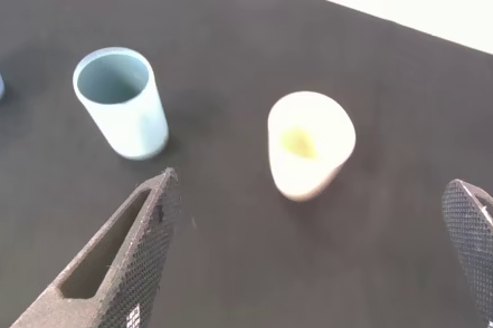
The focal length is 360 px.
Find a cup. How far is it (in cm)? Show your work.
Pixel: (113, 77)
Endpoints: (94, 52), (160, 150)
Size in the image = √((160 − 94)² + (150 − 52)²) = 118 px
Real size ≈ 11.6 cm
Depth = focal length × real size / size in the image = 360 × 11.6 / 118 = 35.4 cm
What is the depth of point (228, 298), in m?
0.37
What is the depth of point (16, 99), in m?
0.43
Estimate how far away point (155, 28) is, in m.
0.50
